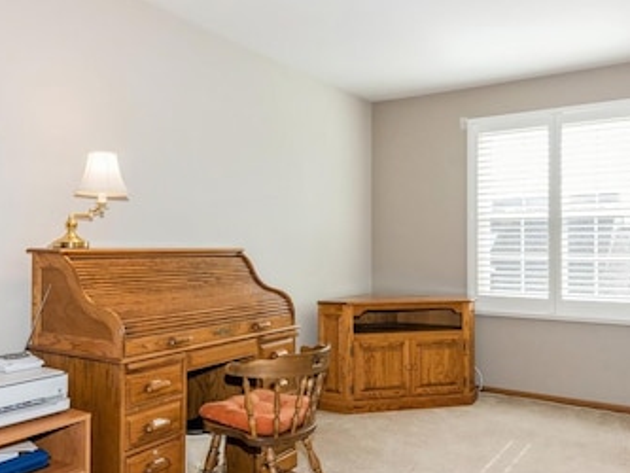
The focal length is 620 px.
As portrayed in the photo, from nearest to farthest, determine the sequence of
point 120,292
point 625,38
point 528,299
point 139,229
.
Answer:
point 120,292
point 139,229
point 625,38
point 528,299

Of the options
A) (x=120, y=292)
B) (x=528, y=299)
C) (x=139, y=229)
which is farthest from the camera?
(x=528, y=299)

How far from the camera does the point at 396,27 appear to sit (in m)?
4.05

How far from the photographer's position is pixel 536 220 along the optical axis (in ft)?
17.3

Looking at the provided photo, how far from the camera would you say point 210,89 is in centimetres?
408

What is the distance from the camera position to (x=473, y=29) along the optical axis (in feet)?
13.5

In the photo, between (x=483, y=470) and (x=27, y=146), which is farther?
(x=483, y=470)

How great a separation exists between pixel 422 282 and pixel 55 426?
406 cm

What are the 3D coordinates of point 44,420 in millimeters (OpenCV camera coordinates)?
(-1031, 702, 2293)

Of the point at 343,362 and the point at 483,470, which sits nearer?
the point at 483,470

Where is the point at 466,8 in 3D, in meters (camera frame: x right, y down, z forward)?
(0.88, -1.34, 3.76)

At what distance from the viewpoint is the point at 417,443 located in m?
4.05

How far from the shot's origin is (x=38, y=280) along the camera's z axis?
2.76 meters

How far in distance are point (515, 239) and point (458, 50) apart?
5.67 ft

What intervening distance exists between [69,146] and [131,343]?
4.00 feet

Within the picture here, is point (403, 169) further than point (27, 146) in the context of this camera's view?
Yes

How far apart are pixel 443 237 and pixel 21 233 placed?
382 cm

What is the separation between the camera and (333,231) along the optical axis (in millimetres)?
5486

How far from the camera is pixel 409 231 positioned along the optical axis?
5.89m

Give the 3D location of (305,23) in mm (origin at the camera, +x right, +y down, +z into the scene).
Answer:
(-67, -1340, 3949)

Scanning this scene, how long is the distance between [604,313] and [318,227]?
7.68 ft

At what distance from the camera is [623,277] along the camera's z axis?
4.92 meters

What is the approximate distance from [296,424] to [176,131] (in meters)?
1.99
